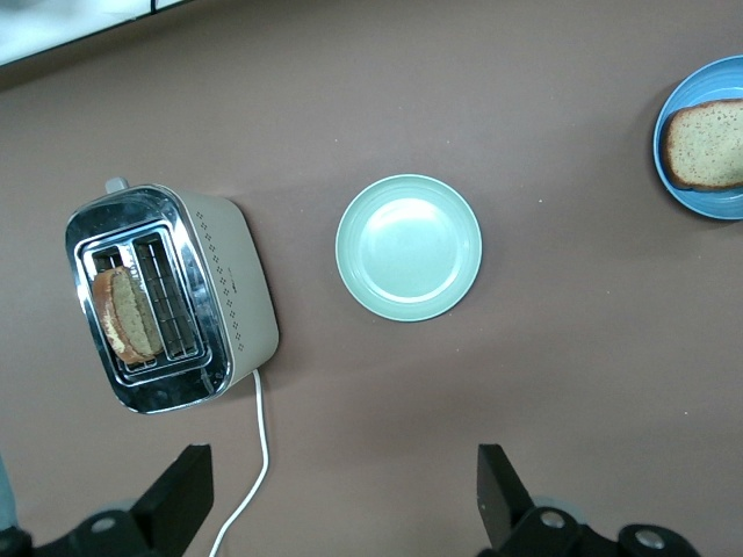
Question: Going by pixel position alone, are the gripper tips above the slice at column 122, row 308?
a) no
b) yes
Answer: a) no

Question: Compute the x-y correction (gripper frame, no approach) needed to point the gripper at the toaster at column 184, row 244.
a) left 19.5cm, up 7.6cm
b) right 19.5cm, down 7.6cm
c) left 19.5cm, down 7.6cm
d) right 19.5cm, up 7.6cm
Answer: a) left 19.5cm, up 7.6cm

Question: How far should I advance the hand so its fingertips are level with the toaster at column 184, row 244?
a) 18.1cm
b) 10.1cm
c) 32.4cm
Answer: c) 32.4cm

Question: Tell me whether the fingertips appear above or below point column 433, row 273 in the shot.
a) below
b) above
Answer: a) below

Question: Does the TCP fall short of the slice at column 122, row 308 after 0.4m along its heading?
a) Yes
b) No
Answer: b) No

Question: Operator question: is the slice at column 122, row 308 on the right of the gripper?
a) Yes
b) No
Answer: b) No

